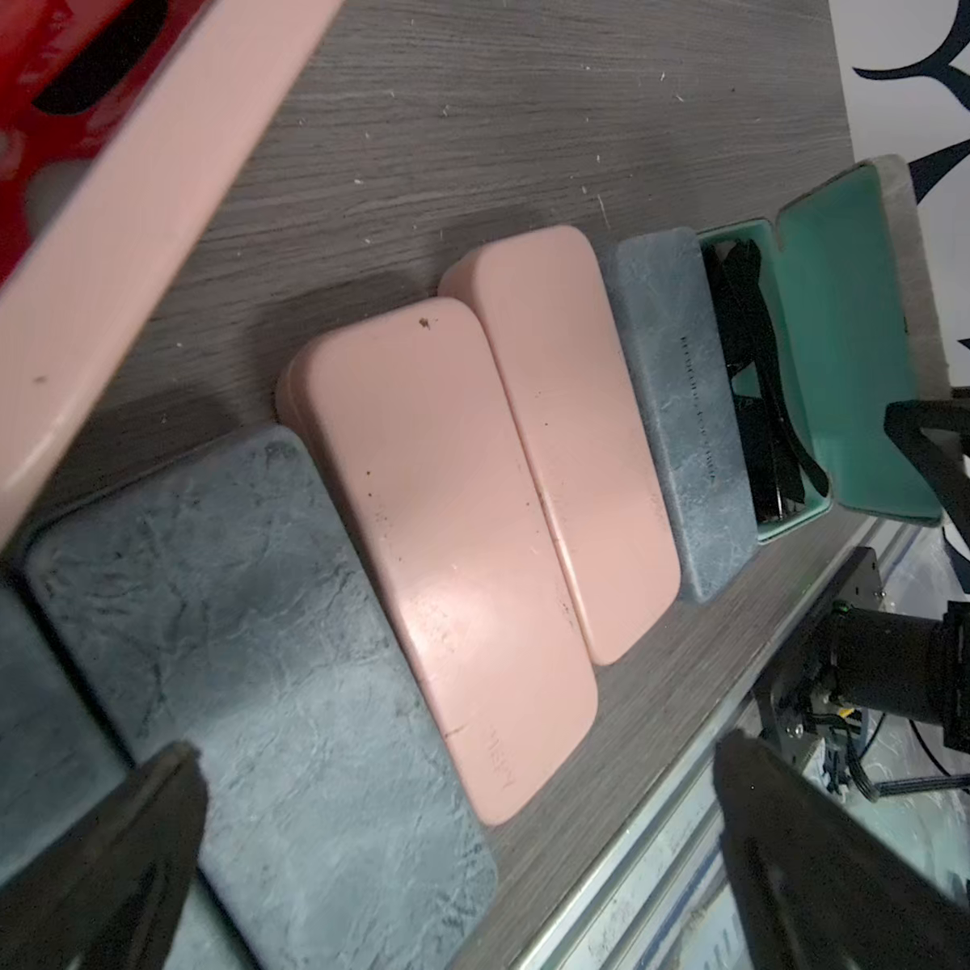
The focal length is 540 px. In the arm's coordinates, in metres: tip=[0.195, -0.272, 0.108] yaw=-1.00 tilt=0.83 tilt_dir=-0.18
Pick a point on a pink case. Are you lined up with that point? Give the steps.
Pink case: at (392, 398)
Where the gripper would land if lowered straight down: (318, 692)
Gap right in the image ≈ 0.022 m
Gap up in the image ≈ 0.076 m
Image right, in the arm's axes = (cos(yaw), sin(yaw)) = (cos(-1.00), sin(-1.00)) = (0.540, -0.841)
Image up, in the arm's axes = (-sin(yaw), cos(yaw)) = (0.841, 0.540)
Move = gap right × image right + gap up × image up = 0.022 × (0.540, -0.841) + 0.076 × (0.841, 0.540) = (0.076, 0.023) m
Goal = tip + move = (0.195, -0.272) + (0.076, 0.023) = (0.271, -0.249) m
Length of the move = √(0.076² + 0.023²) = 0.079 m
Lined up (within 0.02 m)? 0.079 ≥ 0.02, so no
